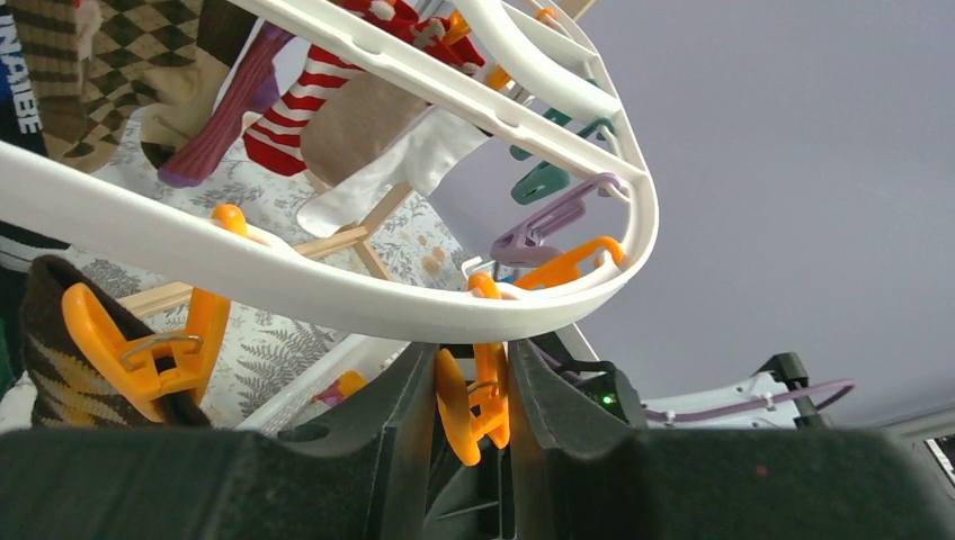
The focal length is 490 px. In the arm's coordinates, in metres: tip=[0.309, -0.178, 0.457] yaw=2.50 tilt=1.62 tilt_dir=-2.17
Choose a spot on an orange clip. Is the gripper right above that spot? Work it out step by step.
Orange clip: at (456, 419)
Going straight down, the gripper lands at: (472, 335)
Offset right in the picture ≈ 0.000 m
Offset up in the picture ≈ -0.025 m
Picture right, in the arm's axes = (cos(yaw), sin(yaw)) = (cos(2.50), sin(2.50)) = (-0.801, 0.598)
Picture up, in the arm's axes = (-sin(yaw), cos(yaw)) = (-0.598, -0.801)
Move = offset right × picture right + offset up × picture up = 0.000 × (-0.801, 0.598) + (-0.025) × (-0.598, -0.801) = (0.015, 0.020) m
Target = tip + move = (0.309, -0.178) + (0.015, 0.020) = (0.324, -0.158) m
Length of the move = √(0.015² + 0.020²) = 0.025 m
Lined up (within 0.02 m)? 0.025 ≥ 0.02, so no
